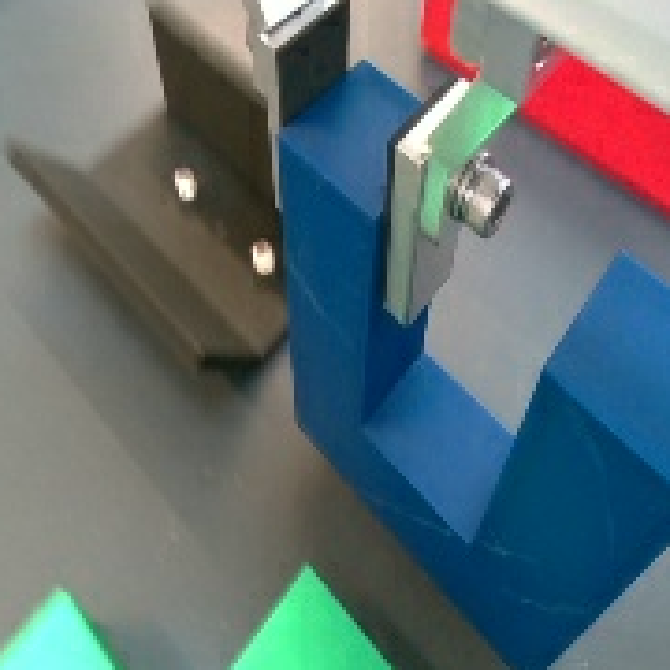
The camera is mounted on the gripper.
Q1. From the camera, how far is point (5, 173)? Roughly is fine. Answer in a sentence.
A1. In camera coordinates, point (5, 173) has a depth of 0.29m.

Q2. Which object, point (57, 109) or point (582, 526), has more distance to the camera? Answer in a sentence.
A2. Looking at point (57, 109) and point (582, 526), the one further back is point (57, 109).

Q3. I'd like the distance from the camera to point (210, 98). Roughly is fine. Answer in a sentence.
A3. The estimated depth of point (210, 98) from the camera is 0.27m.

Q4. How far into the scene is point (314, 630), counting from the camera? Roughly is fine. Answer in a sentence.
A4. Point (314, 630) has a depth from the camera of 0.17m.

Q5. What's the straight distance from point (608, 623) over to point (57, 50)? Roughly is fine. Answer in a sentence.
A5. Measured point to point, point (608, 623) and point (57, 50) are 0.35m apart.

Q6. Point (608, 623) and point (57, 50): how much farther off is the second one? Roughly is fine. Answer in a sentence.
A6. Point (57, 50) is more remote from the camera than point (608, 623) by 0.13m.

